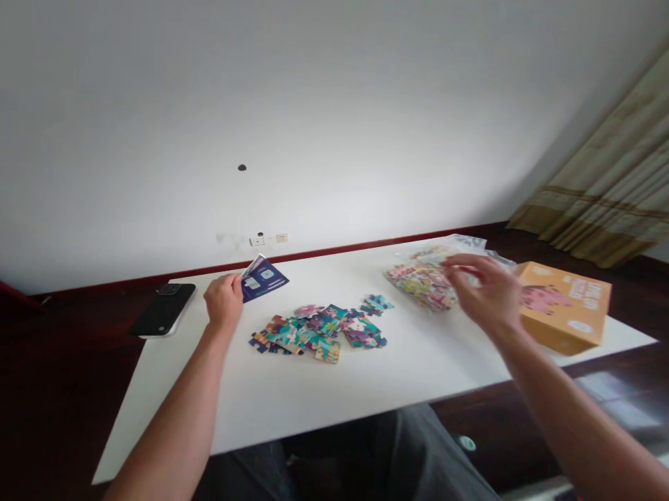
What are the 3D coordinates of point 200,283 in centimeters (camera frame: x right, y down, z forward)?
(-36.8, 12.0, 52.6)

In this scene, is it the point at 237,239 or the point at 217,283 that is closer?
the point at 217,283

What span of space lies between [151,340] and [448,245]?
0.759 m

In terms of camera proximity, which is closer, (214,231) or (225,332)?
(225,332)

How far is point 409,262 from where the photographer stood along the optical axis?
24.02 inches

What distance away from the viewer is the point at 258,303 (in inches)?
19.48

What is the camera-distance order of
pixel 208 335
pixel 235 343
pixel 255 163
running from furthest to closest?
pixel 255 163 → pixel 235 343 → pixel 208 335

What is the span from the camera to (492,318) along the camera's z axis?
32.6 centimetres

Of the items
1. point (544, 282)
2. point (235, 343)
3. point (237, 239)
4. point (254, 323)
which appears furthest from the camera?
point (237, 239)

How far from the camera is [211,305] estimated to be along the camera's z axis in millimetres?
387

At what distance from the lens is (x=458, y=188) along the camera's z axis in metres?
1.871

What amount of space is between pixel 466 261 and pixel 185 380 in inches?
18.86

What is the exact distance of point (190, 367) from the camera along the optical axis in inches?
11.78

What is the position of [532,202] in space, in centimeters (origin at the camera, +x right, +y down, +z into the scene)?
(149.2, -49.5, 207.2)

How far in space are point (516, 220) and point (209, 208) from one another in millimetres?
2443

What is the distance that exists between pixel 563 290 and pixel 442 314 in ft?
0.759

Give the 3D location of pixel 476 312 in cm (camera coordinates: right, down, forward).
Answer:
(17.8, 10.8, 33.2)

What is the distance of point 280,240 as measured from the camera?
1.480m

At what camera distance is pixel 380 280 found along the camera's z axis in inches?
23.18

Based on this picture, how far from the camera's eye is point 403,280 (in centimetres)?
56.6

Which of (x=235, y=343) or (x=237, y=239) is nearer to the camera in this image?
(x=235, y=343)

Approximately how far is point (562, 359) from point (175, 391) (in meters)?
0.635

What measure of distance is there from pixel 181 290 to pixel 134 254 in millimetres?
1606
